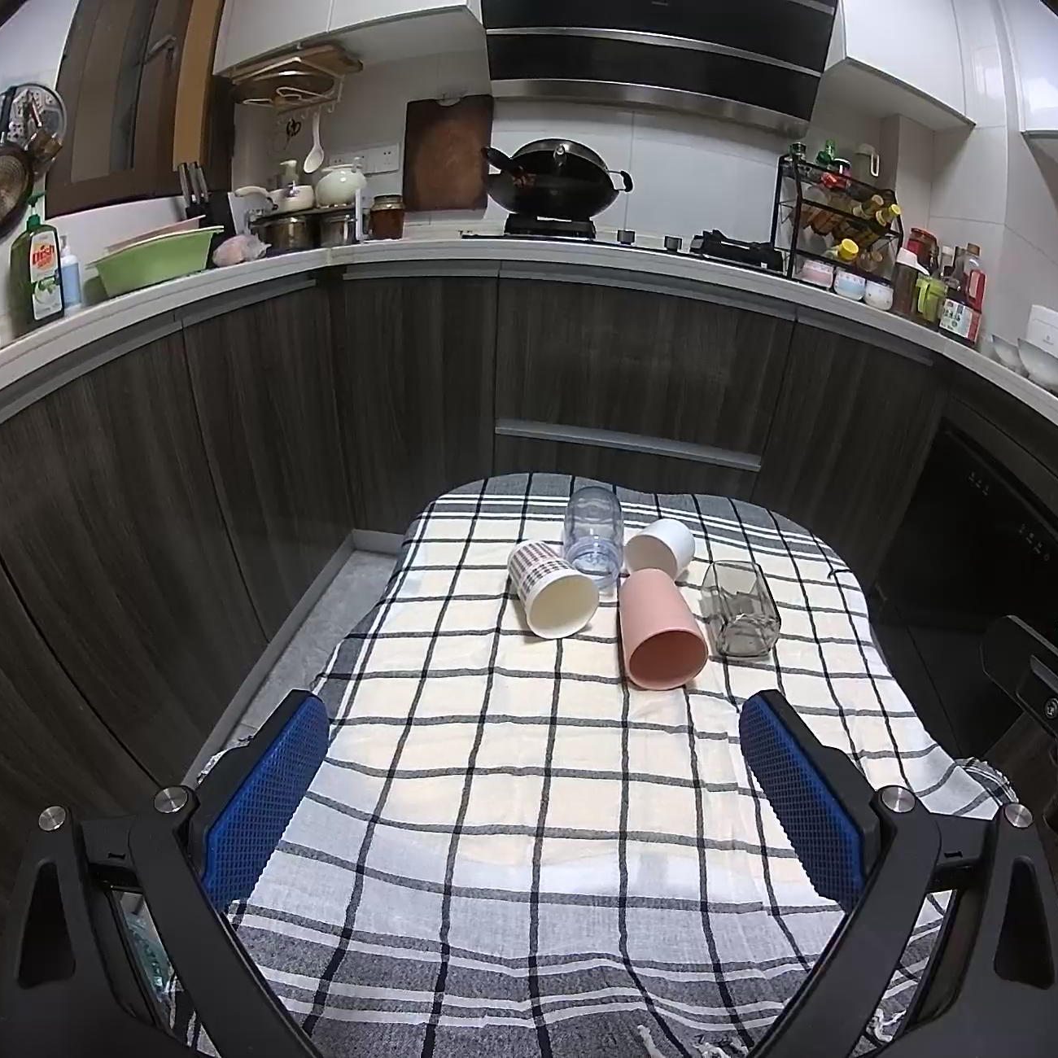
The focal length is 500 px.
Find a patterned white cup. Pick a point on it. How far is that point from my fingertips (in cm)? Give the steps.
Where the fingertips would meet: at (533, 682), depth ≈ 13.1 cm
Patterned white cup: at (553, 591), depth ≈ 46.7 cm
Forward = object depth − fingertip depth = 46.7 − 13.1 = 33.6 cm
Right of the fingertips ≈ 1.8 cm
Down from the fingertips ≈ 0.2 cm
Total distance = √(forward² + right² + down²) = √(33.6² + 1.8² + 0.2²) = 33.6 cm
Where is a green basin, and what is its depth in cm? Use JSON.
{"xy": [154, 261], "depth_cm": 66.3}
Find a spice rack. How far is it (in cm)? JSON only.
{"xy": [841, 216], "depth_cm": 93.1}
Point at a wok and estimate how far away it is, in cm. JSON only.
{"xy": [557, 180], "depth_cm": 87.3}
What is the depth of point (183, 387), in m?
0.59
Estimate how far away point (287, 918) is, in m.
0.24
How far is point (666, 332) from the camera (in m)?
0.90
